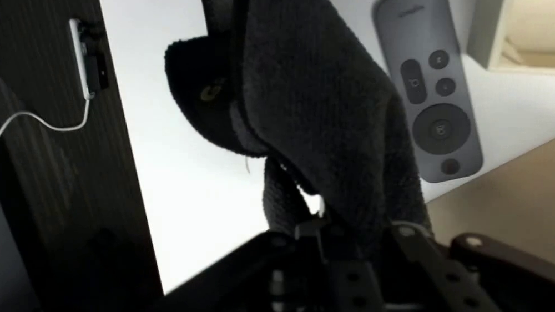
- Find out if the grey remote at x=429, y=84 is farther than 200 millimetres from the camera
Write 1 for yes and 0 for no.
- 1
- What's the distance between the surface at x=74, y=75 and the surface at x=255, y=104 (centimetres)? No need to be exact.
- Straight line: 126 centimetres.
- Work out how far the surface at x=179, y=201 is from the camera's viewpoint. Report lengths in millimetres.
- I'd estimate 379 millimetres.
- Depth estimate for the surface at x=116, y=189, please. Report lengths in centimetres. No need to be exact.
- It's 138 centimetres away.
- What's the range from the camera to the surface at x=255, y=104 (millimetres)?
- 152 millimetres from the camera.
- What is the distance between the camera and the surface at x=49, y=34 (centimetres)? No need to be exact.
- Depth: 120 centimetres.
